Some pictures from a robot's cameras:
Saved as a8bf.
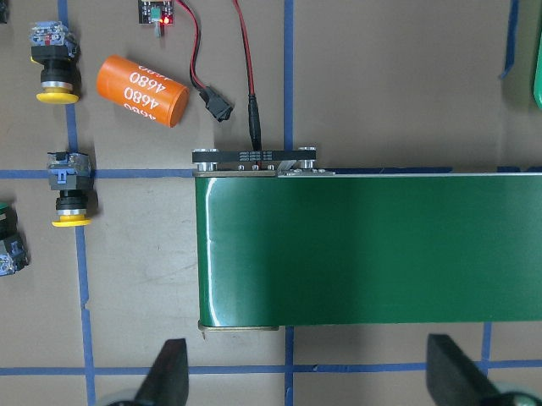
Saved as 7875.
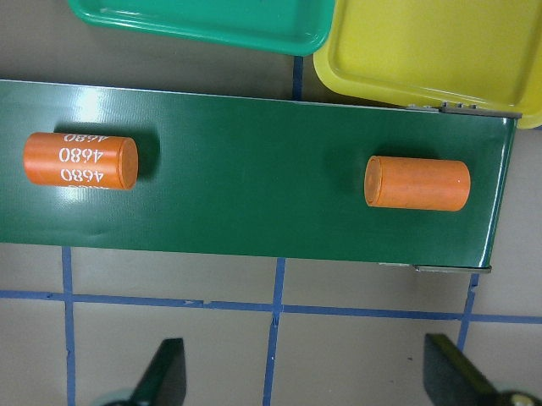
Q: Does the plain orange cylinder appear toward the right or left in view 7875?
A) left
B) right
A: B
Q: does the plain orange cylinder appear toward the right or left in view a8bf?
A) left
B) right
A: A
